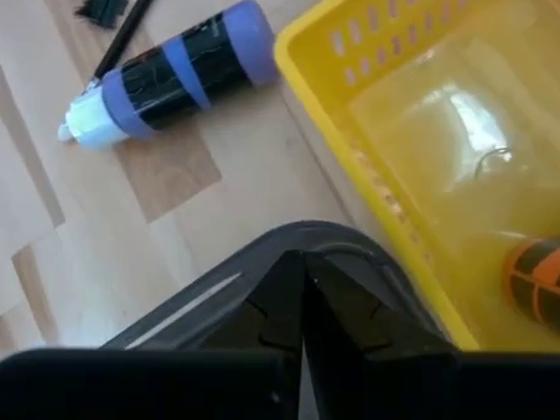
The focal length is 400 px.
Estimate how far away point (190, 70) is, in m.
0.165
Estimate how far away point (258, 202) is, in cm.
18.7
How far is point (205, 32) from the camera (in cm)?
16.3
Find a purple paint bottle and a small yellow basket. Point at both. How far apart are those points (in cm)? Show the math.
Purple paint bottle: at (216, 60), depth ≈ 16.3 cm
Small yellow basket: at (475, 78), depth ≈ 16.1 cm
Gap across the image ≈ 10.5 cm
Depth gap = 16.3 - 16.1 = 0.2 cm
Total distance = √(gap across the image² + depth gap²) = √(10.5² + 0.2²) = 10.5 cm
